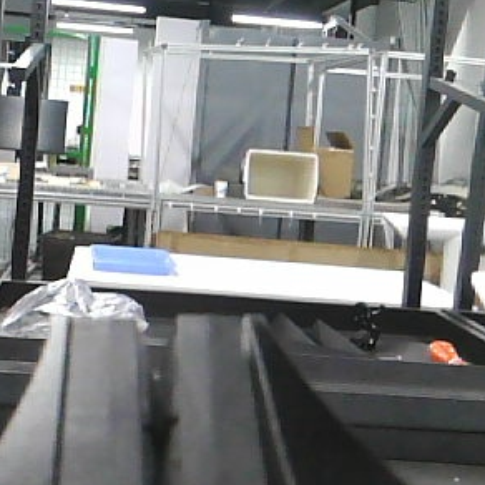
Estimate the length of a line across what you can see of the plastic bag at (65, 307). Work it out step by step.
Actual span ≈ 27.8 cm
Opposite edges: (4, 312), (135, 302)
Apparent span = √((135 − 4)² + (312 − 302)²) = 131 px
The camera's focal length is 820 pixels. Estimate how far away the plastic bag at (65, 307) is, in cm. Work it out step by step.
Depth = focal length × actual span ÷ apparent span = 820 × 27.8 ÷ 131 = 174.0 cm
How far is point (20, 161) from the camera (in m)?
2.02
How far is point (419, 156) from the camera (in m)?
2.11
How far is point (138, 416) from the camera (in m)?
0.09
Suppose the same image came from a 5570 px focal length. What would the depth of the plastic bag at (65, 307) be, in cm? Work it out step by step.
Depth = focal length × actual span ÷ apparent span = 5570 × 27.8 ÷ 131 = 1182.0 cm
